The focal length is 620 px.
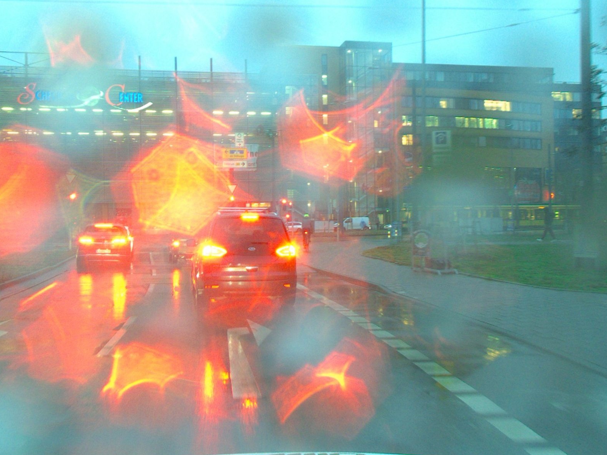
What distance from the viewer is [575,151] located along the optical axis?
14.2 m

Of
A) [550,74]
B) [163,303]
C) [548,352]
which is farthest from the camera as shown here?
[550,74]

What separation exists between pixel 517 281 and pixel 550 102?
4542mm

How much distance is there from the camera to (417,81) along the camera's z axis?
666 inches

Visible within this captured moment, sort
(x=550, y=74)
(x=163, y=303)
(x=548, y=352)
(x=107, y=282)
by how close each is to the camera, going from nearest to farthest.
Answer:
(x=548, y=352), (x=163, y=303), (x=550, y=74), (x=107, y=282)

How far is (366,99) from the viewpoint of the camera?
17139 mm

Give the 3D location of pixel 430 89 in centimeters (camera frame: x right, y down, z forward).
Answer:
(343, -358, 1692)

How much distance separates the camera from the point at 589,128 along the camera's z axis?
56.9 ft

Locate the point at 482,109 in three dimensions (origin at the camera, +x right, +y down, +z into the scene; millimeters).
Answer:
(4794, -3023, 16762)

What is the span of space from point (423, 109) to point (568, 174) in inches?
161

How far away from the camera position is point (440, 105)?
17.0 metres

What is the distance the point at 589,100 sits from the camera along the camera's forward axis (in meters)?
17.3

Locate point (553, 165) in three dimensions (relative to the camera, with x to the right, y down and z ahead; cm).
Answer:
(660, -155, 1650)

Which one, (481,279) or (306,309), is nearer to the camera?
(306,309)

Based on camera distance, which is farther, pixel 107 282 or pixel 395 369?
pixel 107 282

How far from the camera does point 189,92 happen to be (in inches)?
1540

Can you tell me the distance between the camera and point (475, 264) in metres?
19.8

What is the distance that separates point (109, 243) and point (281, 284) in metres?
13.2

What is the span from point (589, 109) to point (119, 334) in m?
14.4

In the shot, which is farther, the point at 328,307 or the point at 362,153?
the point at 362,153

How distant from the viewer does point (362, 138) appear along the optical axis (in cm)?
1722

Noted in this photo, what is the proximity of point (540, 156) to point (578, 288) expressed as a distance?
4436 mm

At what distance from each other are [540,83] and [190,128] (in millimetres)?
26956
